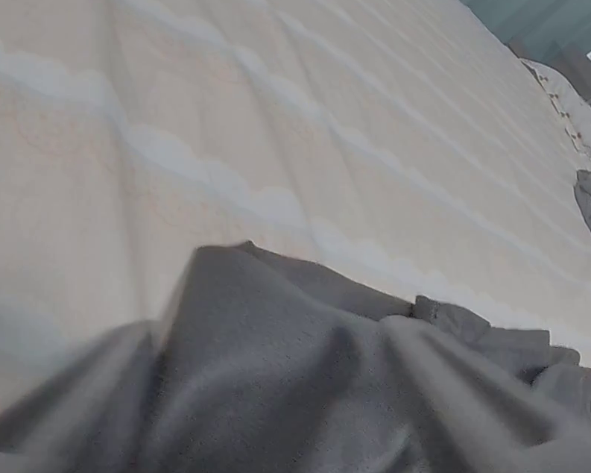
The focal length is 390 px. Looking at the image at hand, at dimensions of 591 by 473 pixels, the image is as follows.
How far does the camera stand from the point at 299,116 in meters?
0.194

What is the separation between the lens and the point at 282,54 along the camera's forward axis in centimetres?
20.8

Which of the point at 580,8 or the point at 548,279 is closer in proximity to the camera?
the point at 548,279

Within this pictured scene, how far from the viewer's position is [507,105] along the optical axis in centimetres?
60.7

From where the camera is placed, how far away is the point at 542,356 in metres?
0.222

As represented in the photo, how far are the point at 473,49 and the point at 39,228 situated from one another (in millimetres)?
822

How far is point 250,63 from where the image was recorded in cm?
18.4

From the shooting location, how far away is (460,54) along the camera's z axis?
56.9 cm

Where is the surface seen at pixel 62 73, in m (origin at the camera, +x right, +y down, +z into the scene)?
(-0.081, -0.053, 0.111)

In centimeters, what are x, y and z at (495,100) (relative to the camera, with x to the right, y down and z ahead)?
(33.0, -20.4, 56.4)

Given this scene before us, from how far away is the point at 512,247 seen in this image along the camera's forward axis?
318 millimetres

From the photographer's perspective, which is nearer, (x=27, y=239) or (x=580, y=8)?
(x=27, y=239)

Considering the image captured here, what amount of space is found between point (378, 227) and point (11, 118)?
0.553ft

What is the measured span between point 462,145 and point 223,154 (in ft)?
0.895

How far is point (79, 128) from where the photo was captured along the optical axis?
11.0 cm

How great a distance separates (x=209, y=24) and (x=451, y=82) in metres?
0.351

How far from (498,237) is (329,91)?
190 mm

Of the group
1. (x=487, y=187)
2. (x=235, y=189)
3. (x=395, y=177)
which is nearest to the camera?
(x=235, y=189)

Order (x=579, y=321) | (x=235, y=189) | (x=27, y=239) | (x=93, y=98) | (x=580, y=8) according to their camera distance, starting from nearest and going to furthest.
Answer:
1. (x=27, y=239)
2. (x=93, y=98)
3. (x=235, y=189)
4. (x=579, y=321)
5. (x=580, y=8)

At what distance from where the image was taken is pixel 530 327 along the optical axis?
0.915 feet

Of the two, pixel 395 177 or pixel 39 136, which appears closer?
pixel 39 136

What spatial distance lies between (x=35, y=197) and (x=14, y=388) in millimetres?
51

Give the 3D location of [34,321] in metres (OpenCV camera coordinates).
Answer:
(-0.064, 0.024, 0.086)
